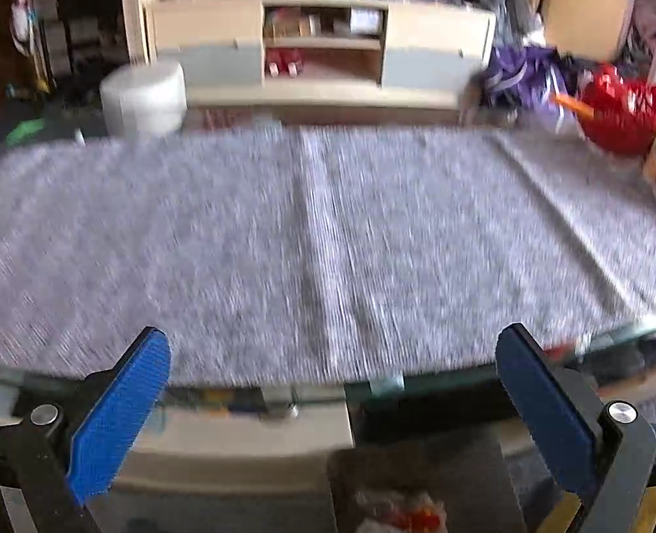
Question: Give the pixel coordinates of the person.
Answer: Person not visible.

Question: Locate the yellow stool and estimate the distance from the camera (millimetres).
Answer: Can't see any yellow stool.

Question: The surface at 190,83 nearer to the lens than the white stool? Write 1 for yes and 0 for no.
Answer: 0

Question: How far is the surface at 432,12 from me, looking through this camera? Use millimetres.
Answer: 1356

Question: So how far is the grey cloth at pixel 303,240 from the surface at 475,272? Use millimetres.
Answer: 169

